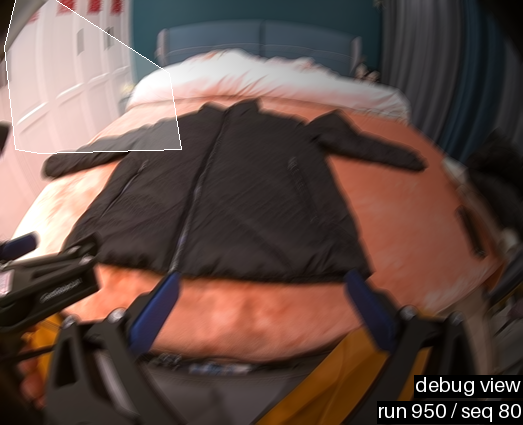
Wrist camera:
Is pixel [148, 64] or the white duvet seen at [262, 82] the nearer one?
Pretty sure it's the white duvet seen at [262, 82].
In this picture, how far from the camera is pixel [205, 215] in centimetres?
Depth: 30.5 cm.
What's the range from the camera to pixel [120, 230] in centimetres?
26.7 cm.
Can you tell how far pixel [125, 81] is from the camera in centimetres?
Close to 142.4 cm.
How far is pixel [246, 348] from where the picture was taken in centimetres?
Depth: 18.6 cm.
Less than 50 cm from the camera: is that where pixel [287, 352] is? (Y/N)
Y
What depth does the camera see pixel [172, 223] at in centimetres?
Roughly 28.8 cm.
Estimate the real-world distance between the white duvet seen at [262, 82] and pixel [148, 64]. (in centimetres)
Just about 161.9 cm.
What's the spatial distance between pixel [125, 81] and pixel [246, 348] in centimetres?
My estimate is 244.8 cm.
